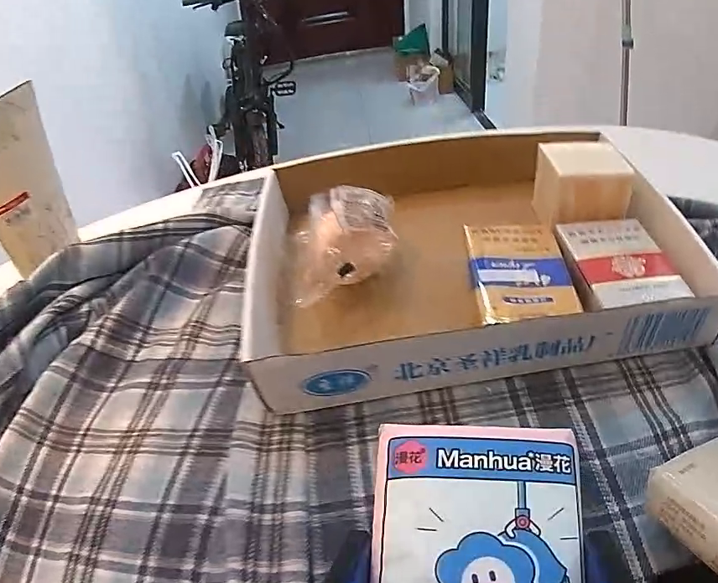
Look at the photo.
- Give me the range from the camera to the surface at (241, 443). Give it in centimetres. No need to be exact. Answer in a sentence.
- The surface at (241, 443) has a depth from the camera of 23 centimetres.
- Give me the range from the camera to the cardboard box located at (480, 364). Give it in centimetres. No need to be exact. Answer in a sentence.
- The cardboard box located at (480, 364) has a depth from the camera of 22 centimetres.
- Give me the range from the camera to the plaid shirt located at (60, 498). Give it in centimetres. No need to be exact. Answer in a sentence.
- The plaid shirt located at (60, 498) has a depth from the camera of 22 centimetres.
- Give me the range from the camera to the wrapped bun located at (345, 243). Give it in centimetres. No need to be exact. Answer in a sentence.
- The wrapped bun located at (345, 243) has a depth from the camera of 27 centimetres.
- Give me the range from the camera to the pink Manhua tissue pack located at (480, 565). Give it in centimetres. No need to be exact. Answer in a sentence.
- The pink Manhua tissue pack located at (480, 565) has a depth from the camera of 9 centimetres.
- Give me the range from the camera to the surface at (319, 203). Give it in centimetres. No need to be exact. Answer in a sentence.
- The surface at (319, 203) has a depth from the camera of 28 centimetres.
